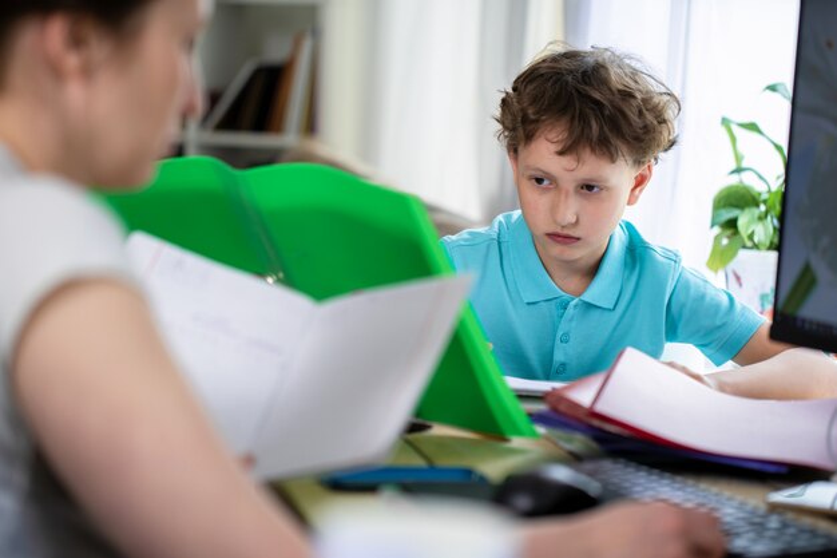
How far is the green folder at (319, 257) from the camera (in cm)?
125.8
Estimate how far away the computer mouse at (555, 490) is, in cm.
99.5
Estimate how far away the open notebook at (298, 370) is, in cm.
109.4
